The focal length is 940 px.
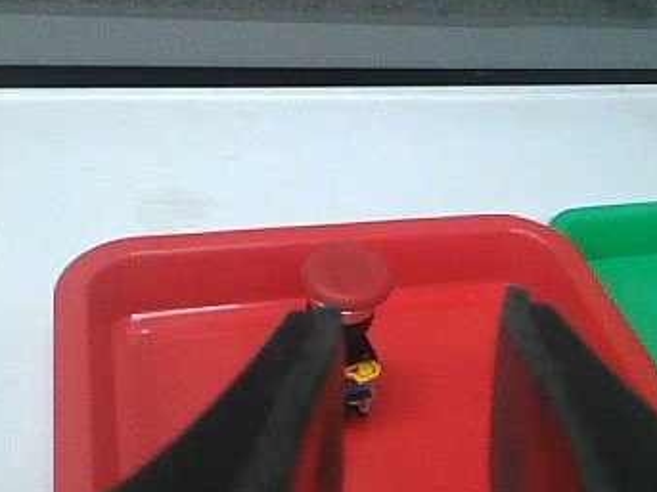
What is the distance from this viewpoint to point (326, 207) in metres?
0.554

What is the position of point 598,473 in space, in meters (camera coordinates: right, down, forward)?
(0.022, 0.019, 0.079)

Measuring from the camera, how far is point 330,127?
2.040 feet

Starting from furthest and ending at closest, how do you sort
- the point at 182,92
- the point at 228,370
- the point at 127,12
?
the point at 182,92 > the point at 127,12 > the point at 228,370

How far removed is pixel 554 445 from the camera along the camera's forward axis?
90 millimetres

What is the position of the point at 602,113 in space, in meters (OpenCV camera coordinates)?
(0.204, -0.098, 0.681)

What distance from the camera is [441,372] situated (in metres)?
0.462

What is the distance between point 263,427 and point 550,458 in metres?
0.027

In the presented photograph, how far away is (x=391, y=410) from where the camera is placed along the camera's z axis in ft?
1.442

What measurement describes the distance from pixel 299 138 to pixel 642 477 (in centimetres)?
53.9

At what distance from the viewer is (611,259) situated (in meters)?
0.543

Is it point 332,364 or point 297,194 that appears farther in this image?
point 297,194

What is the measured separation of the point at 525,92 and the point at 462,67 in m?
0.052

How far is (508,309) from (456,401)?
0.342 metres

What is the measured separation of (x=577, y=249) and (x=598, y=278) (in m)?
0.042

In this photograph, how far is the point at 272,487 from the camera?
0.080m

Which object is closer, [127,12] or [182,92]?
[127,12]

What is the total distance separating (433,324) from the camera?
0.487 meters

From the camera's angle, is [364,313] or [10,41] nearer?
[364,313]

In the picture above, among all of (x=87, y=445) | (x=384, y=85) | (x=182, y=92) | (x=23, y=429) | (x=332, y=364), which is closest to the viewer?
(x=332, y=364)

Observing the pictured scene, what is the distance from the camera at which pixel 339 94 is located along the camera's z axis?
656 mm

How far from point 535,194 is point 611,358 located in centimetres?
16.9

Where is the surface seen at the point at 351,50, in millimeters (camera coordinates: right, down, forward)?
(16, -138, 656)
